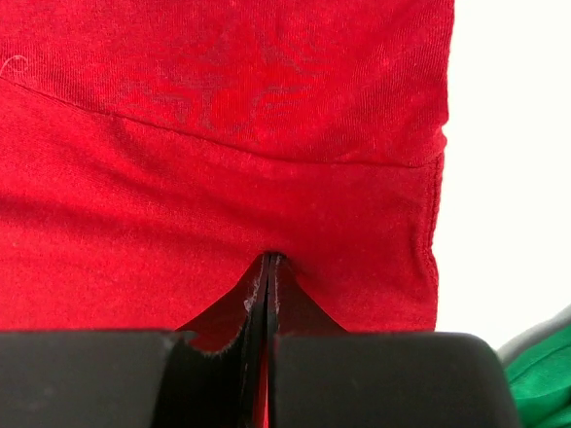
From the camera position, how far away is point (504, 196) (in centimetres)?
13.5

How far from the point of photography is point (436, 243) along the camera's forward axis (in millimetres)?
144

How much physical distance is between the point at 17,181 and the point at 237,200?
83 mm

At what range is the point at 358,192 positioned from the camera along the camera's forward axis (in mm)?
133

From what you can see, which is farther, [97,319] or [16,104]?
[97,319]

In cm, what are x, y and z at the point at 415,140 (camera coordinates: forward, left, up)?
(12.3, -4.2, 2.4)

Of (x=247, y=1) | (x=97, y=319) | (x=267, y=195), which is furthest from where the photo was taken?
(x=97, y=319)

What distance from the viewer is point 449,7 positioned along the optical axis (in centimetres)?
10.9

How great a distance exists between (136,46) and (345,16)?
0.067 meters

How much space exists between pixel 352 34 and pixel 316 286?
0.089m

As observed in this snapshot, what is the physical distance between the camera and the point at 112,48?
123mm

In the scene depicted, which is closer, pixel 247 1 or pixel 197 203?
pixel 247 1

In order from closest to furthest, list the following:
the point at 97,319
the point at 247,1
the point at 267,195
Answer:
the point at 247,1
the point at 267,195
the point at 97,319

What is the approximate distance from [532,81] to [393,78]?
4.4 centimetres

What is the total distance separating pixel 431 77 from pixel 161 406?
116 mm

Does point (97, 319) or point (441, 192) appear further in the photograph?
point (97, 319)

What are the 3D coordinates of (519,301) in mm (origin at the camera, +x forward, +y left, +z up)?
(154, -95, -35)

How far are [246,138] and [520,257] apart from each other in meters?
0.112

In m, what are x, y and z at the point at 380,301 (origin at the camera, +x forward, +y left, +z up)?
(0.148, -0.037, -0.033)

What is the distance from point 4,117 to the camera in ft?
0.439

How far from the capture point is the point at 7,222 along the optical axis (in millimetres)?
148

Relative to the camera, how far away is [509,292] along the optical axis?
152mm

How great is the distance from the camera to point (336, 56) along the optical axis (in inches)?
4.67
